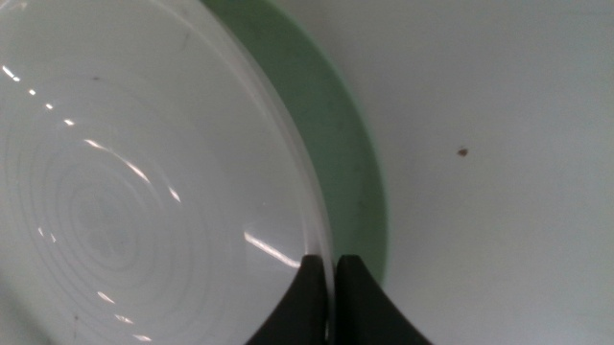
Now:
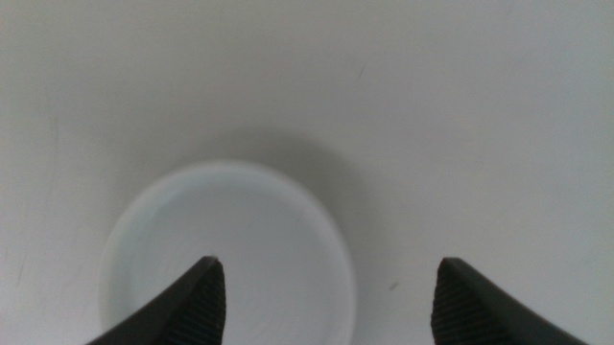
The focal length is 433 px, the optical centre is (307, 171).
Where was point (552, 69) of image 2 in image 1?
out of view
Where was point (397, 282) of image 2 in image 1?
[456, 142]
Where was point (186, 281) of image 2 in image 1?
on the gripper
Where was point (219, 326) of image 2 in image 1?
on the gripper
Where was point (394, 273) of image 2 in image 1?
[449, 127]
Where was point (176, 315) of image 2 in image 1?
on the gripper
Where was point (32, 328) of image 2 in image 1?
out of view
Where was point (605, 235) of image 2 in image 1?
out of view
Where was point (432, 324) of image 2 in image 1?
on the gripper
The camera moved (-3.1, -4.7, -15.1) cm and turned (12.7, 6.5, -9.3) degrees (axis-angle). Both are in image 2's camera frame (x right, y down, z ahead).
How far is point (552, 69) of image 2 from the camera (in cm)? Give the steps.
Match in image 1: out of view, so can't triangulate
Depth ≈ 30.8 cm
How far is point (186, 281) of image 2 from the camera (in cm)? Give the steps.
Match in image 1: it moves with the camera, so can't triangulate
Depth ≈ 9.8 cm
